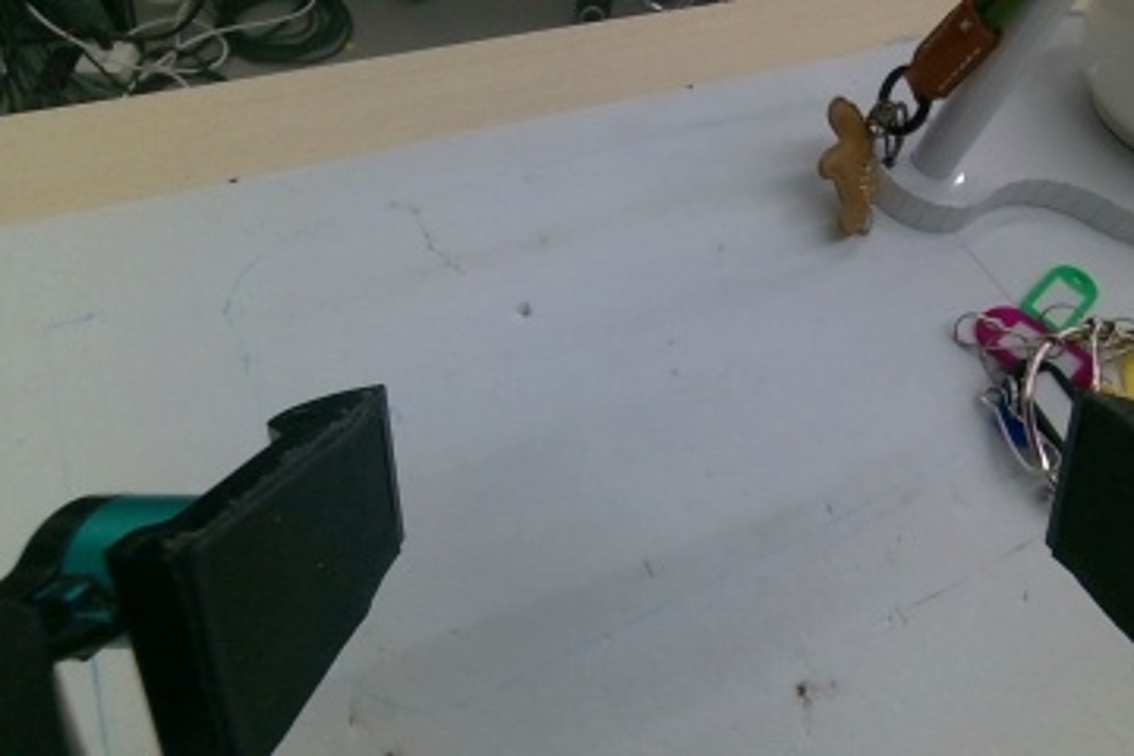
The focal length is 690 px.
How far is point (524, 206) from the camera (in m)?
0.272
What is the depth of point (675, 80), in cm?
35.4
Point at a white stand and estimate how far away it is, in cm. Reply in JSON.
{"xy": [1047, 162], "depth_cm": 31.5}
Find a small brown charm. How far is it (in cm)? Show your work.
Location: (848, 159)
Endpoints: (848, 102), (848, 234)
Apparent span = 234 − 102 = 132 px
Real span ≈ 5.5 cm
Distance = focal length × real span ÷ apparent span = 690 × 5.5 ÷ 132 = 28.8 cm
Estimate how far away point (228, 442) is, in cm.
21.0
